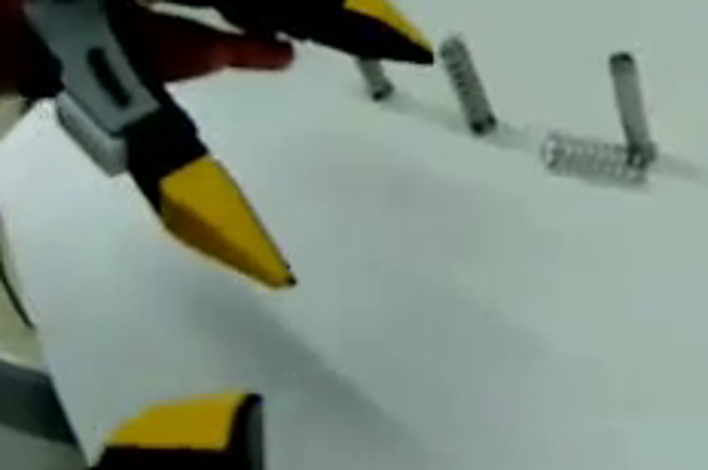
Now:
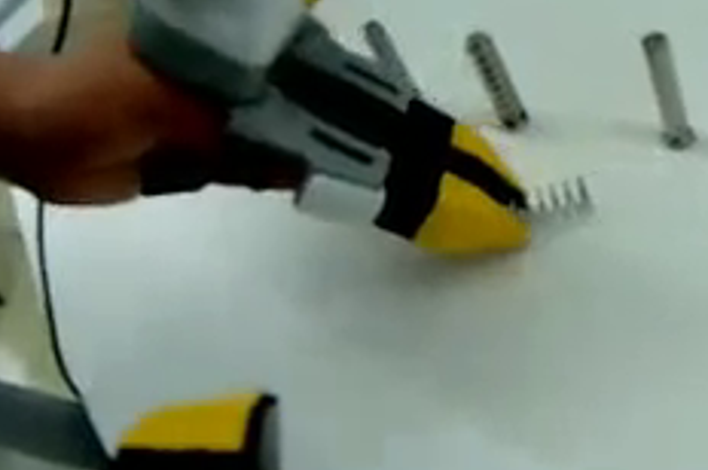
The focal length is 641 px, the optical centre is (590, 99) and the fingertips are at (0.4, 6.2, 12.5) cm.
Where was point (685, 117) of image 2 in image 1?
[648, 136]
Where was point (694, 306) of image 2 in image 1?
[659, 320]
